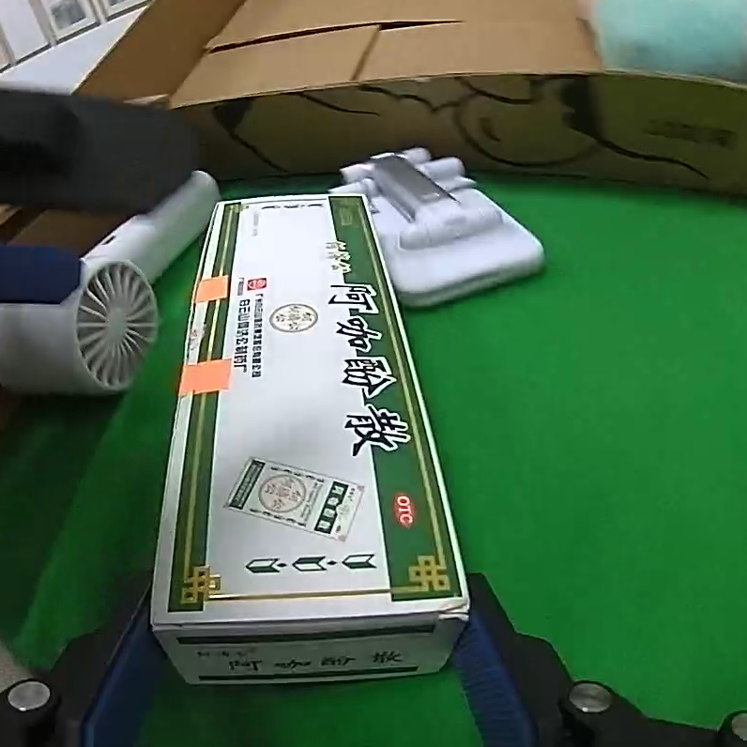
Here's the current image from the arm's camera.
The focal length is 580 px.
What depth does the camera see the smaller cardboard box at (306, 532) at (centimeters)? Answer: approximately 11.2 cm
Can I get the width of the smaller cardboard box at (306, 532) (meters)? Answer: approximately 0.059 m
